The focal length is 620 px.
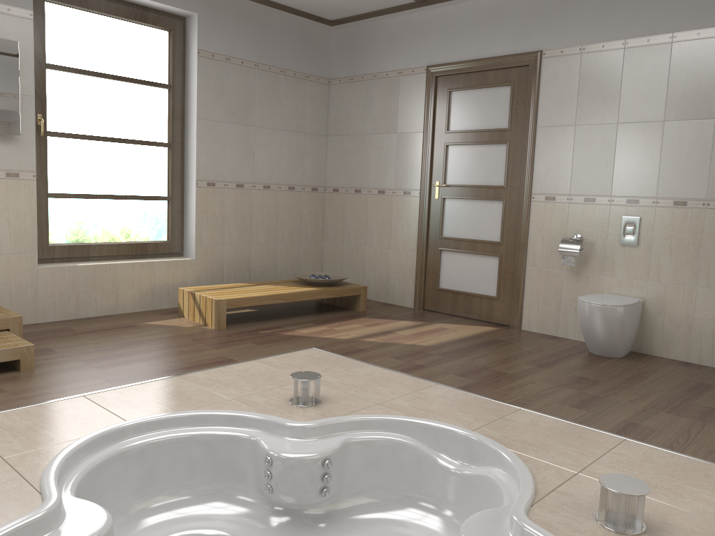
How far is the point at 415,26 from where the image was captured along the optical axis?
5.42m

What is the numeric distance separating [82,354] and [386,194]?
3074 mm

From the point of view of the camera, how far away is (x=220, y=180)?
17.7 feet

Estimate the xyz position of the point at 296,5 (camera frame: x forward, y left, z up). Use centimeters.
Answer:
(536, 53, 227)

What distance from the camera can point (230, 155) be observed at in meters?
5.43

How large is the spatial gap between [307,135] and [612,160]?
290cm

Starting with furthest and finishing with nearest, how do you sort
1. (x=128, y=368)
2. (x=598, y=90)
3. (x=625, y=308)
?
(x=598, y=90) > (x=625, y=308) > (x=128, y=368)

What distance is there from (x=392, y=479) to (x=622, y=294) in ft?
8.04

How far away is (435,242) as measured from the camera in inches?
214

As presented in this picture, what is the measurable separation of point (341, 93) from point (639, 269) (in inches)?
129

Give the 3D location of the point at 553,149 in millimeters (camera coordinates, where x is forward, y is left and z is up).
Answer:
(4623, -1462, 889)

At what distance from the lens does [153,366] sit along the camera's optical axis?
3464 millimetres

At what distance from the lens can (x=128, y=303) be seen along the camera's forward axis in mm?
4880

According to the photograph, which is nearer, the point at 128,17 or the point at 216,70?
the point at 128,17

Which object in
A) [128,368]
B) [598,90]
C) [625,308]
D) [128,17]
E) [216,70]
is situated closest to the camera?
[128,368]

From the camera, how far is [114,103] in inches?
189

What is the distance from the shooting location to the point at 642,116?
4183 millimetres

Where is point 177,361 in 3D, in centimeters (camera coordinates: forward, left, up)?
(358, 104, -54)

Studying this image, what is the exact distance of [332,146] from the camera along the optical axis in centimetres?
620

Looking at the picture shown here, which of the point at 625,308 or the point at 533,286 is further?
the point at 533,286

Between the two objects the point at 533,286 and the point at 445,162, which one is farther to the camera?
the point at 445,162

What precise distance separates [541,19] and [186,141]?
2998mm

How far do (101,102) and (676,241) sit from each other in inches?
168
